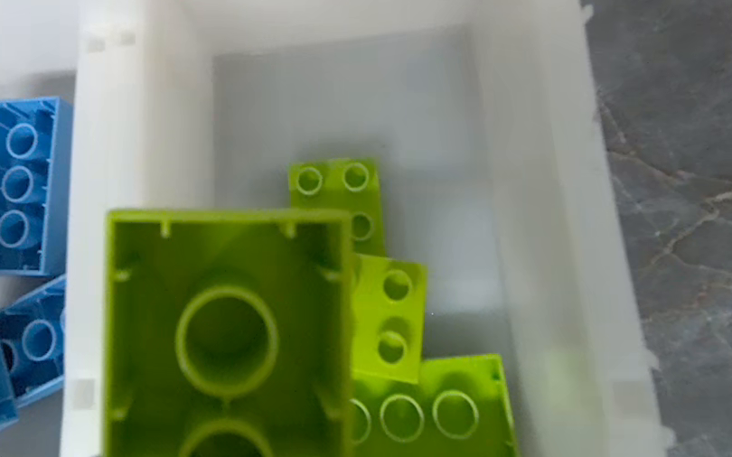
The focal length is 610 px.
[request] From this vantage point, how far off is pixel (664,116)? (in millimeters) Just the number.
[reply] 230
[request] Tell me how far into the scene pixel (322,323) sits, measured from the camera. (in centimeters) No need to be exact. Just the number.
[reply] 8
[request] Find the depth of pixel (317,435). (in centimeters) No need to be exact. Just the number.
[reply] 8
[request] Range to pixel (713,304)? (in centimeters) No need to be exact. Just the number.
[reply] 22
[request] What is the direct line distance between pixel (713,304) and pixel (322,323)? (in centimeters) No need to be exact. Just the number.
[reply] 18
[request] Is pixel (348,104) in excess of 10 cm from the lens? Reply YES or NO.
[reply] YES
